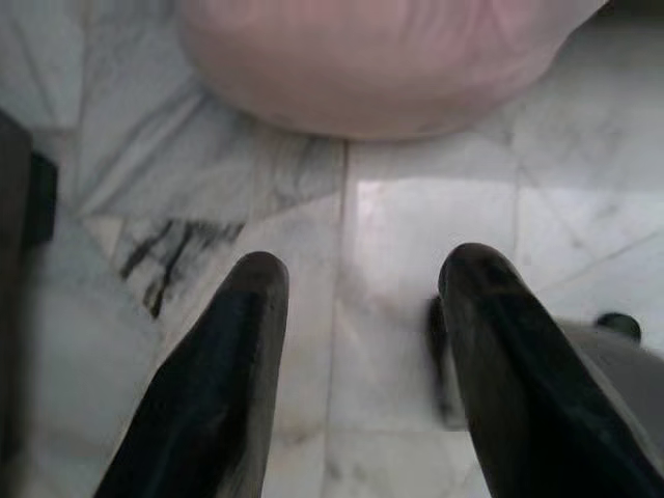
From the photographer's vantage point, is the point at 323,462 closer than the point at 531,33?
No

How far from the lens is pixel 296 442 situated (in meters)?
0.64

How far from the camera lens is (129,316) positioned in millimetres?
658

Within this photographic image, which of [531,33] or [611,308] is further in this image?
[611,308]

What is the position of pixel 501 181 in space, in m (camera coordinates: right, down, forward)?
(0.249, -0.099, 0.642)

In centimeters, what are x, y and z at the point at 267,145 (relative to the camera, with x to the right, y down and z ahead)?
(-11.0, -15.6, 65.7)

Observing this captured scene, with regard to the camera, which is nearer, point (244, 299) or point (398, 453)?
point (244, 299)

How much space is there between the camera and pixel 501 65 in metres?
0.42

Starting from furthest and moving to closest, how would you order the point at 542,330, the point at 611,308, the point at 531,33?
the point at 611,308, the point at 531,33, the point at 542,330

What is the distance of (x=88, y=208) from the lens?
66.9 cm

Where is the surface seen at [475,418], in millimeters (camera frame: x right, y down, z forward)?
(26, 33, 79)

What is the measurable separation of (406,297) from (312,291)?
142mm

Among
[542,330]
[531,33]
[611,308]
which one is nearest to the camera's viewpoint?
[542,330]

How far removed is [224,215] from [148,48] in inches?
11.82

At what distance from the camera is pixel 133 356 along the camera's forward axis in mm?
656

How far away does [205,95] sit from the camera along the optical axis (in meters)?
0.66

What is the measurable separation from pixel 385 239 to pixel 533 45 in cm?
32.2

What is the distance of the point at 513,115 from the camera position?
0.65 m

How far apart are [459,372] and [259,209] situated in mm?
586

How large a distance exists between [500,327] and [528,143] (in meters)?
0.66

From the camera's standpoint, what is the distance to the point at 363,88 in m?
0.44

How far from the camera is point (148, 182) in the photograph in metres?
0.66

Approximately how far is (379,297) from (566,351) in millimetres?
580
